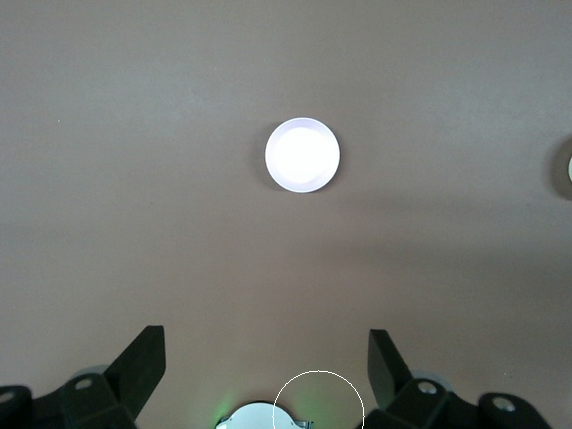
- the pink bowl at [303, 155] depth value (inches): 23.5
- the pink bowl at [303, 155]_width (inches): 5.0
